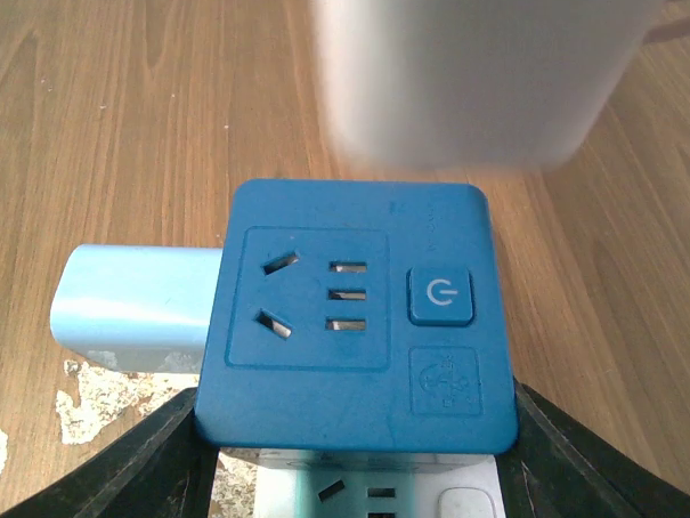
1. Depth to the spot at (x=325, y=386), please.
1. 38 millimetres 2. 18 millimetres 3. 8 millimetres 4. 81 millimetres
4
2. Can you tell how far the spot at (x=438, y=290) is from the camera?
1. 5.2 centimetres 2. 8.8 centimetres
2
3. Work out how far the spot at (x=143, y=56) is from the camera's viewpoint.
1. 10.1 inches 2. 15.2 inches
1
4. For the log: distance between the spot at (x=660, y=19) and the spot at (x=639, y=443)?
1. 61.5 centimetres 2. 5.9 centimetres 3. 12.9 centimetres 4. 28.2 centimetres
4
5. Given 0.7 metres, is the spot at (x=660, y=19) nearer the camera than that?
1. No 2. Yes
2
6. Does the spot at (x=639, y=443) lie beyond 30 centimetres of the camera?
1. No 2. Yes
1
